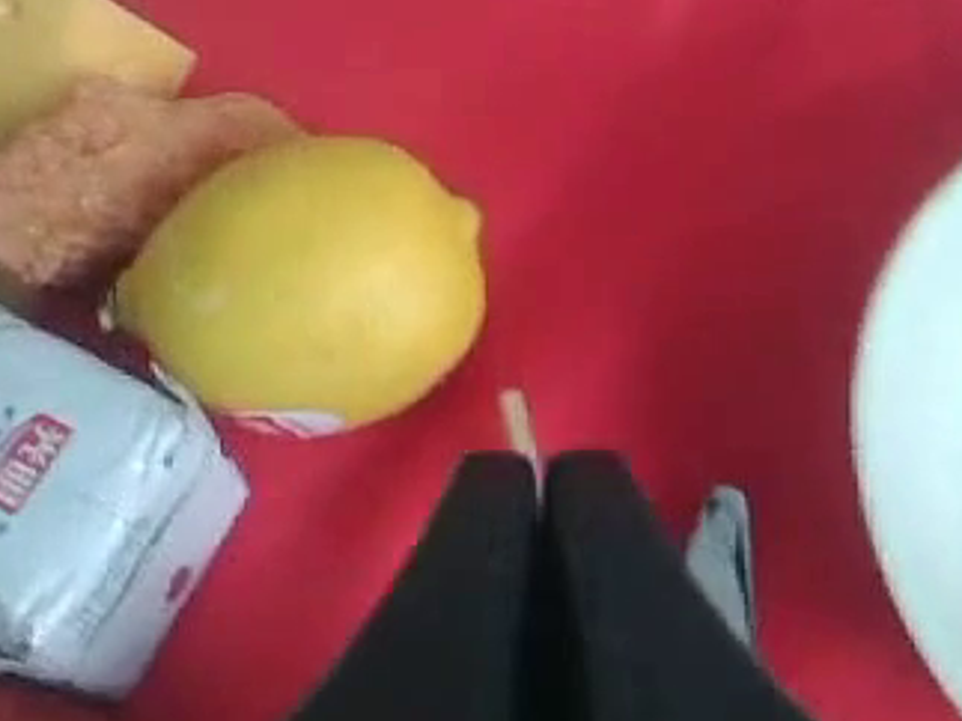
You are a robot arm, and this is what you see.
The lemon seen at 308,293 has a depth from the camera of 25.2 cm.
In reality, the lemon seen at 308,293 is 5.5 cm wide.
